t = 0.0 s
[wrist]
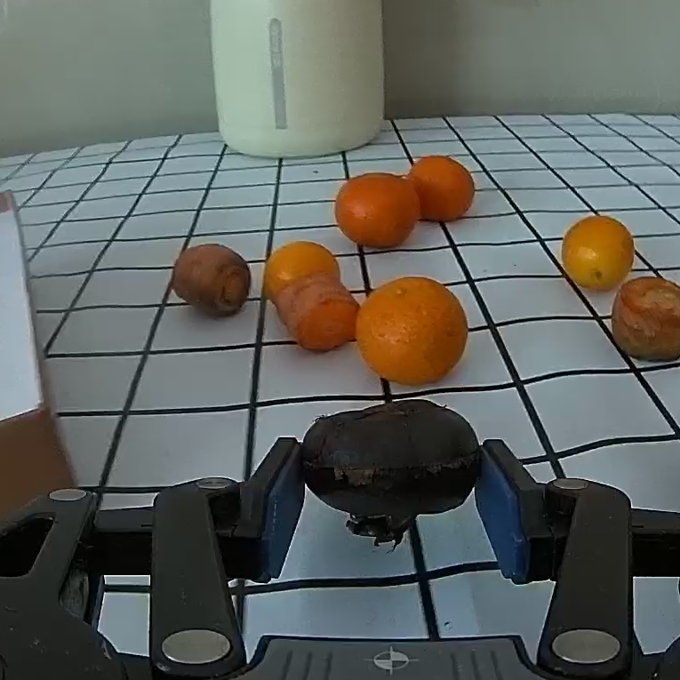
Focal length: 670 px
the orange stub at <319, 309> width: 0.03 meters
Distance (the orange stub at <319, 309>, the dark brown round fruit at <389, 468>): 0.12 meters
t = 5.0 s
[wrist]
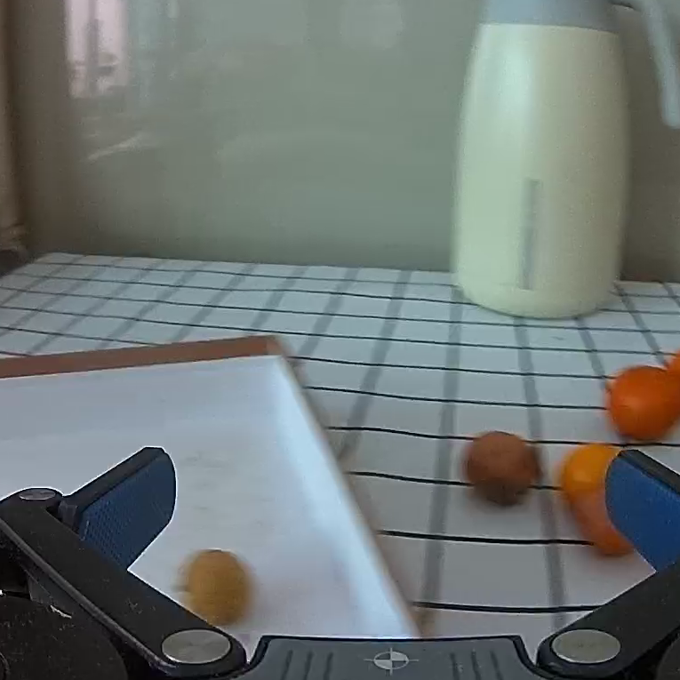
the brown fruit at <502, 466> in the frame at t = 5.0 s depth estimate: 0.27 meters
